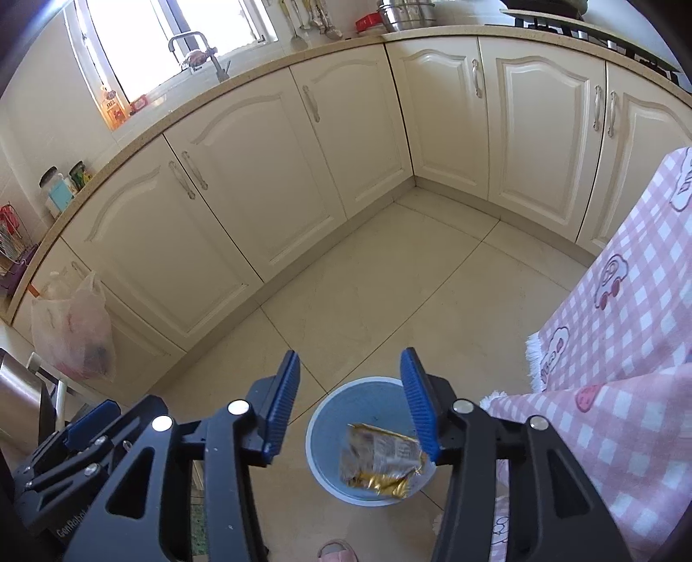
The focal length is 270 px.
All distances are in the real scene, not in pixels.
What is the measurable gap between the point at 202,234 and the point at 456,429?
33.94 inches

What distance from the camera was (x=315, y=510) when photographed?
536mm

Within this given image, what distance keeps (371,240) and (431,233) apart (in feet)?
0.822

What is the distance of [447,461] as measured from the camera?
0.063m

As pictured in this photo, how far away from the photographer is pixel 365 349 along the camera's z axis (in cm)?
80.7

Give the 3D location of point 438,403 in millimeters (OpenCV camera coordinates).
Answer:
(30, 38, 80)

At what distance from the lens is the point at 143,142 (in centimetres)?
46.8

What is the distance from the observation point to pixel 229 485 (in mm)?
44

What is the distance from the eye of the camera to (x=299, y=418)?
2.368ft

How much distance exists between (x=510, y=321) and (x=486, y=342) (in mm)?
112

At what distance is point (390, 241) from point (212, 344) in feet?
2.761

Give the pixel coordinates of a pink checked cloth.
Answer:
(627, 324)

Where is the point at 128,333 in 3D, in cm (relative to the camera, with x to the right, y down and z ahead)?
(-78.1, 15.6, 69.8)

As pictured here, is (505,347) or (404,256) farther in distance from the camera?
(404,256)

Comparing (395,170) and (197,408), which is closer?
(197,408)

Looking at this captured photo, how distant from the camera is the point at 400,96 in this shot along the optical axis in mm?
887

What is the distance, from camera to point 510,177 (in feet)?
2.588

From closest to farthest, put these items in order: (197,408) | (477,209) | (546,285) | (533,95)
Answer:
1. (533,95)
2. (546,285)
3. (197,408)
4. (477,209)
